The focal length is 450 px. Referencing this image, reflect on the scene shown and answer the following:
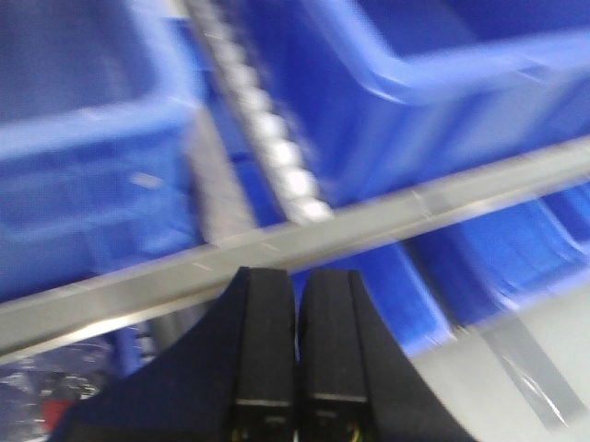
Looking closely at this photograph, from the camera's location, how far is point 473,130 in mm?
383

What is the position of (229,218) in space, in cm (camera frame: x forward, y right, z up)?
(38.8, -4.7, -1.5)

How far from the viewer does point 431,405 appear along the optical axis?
7.2 cm

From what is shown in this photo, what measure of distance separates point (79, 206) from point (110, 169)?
0.112 ft

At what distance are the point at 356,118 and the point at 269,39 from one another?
0.561 feet

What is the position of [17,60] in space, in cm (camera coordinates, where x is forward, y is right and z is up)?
(44.1, -25.6, 13.5)

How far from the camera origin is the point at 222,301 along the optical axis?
10.0cm

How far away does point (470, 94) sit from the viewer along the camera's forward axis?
1.048 ft

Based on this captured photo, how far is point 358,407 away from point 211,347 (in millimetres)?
27

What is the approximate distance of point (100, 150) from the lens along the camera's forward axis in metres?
0.227

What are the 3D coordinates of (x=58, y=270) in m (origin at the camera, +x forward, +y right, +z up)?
(0.312, -0.153, -0.047)

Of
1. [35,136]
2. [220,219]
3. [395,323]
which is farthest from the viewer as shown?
[395,323]

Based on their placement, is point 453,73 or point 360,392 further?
point 453,73

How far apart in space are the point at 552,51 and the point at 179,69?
0.258 meters

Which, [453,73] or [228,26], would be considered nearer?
[453,73]

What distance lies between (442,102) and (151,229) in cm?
22.0

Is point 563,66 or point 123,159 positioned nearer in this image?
point 123,159

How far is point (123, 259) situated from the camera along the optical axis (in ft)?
1.106

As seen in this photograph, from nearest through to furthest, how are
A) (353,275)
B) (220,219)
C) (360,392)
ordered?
(360,392) < (353,275) < (220,219)

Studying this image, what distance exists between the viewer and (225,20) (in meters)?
0.549

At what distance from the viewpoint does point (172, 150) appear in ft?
0.833

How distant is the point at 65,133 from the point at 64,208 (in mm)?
60

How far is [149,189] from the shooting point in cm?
27.6
